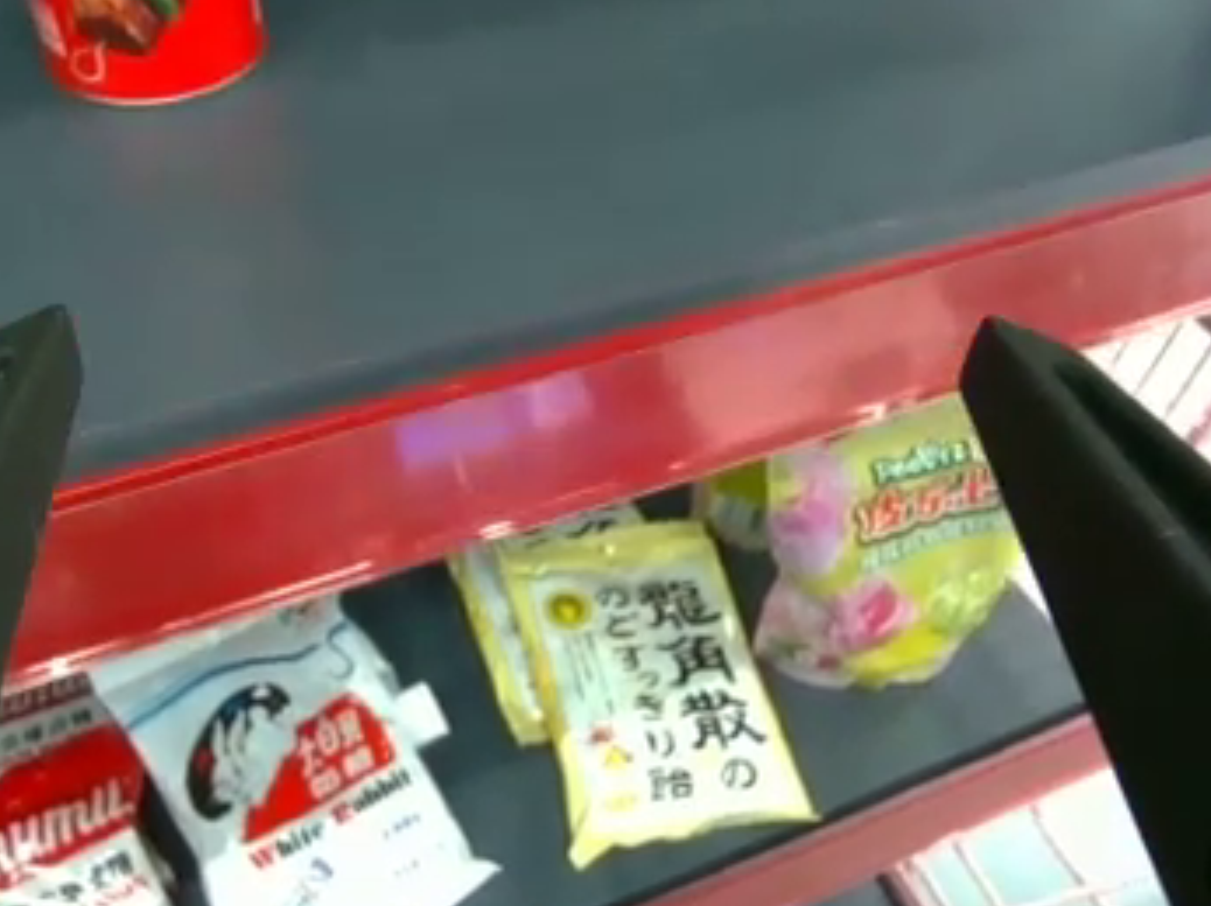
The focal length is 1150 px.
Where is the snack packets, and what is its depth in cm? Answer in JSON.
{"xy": [652, 683], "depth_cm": 63.7}
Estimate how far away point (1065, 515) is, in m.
0.109
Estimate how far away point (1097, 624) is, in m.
0.103
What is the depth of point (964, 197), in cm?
29.2
